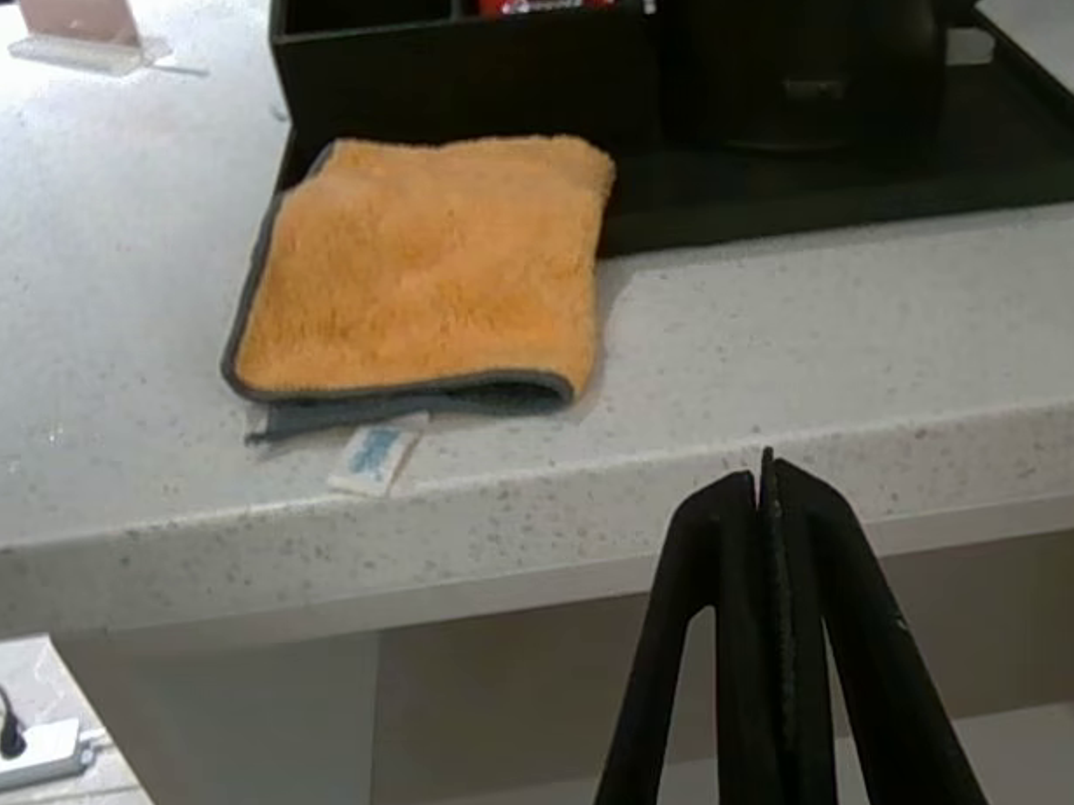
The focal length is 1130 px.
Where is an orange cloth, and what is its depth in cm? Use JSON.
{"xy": [426, 285], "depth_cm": 40.5}
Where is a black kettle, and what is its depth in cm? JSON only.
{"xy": [807, 0], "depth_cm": 45.8}
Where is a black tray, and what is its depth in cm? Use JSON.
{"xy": [1024, 149], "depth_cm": 48.3}
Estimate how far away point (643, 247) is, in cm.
44.2
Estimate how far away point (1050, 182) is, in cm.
45.0
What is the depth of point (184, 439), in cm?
37.4
